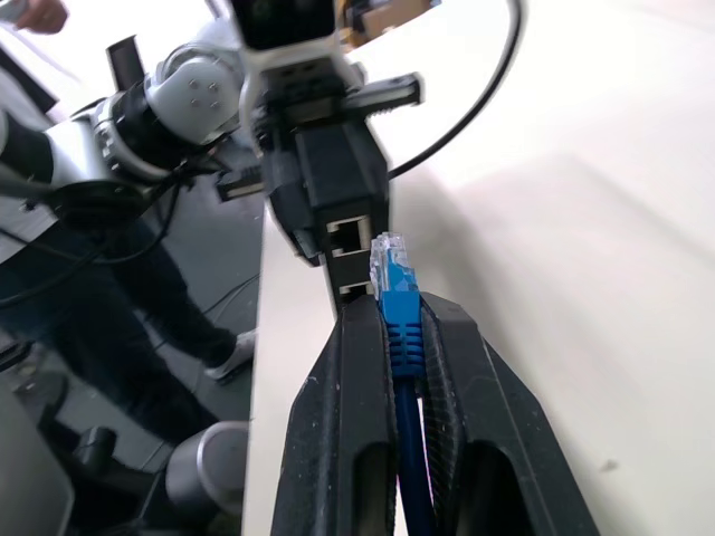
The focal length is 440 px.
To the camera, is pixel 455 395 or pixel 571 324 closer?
pixel 455 395

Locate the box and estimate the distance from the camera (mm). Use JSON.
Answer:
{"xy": [334, 189], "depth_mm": 131}

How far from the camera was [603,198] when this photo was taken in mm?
255

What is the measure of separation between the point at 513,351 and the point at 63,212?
29.1cm

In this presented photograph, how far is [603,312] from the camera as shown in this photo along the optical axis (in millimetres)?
209

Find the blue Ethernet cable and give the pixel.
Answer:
(399, 317)

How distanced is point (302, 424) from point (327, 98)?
14.7 centimetres

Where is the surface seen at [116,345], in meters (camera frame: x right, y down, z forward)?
(-0.460, 0.152, 0.850)

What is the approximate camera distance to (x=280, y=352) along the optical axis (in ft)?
0.920

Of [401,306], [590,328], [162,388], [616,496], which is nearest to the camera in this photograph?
[401,306]

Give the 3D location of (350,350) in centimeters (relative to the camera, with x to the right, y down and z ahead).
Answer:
(0.0, 1.3, 7.1)

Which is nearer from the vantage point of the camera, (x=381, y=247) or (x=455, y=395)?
(x=455, y=395)

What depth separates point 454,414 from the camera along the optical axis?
0.062m

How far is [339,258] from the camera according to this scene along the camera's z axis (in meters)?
0.139

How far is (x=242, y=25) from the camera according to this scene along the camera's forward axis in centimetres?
16.0

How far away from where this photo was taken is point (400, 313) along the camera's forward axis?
8.6cm

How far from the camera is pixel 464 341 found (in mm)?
73

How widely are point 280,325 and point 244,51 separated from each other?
0.176 m

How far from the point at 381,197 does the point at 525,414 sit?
81 mm
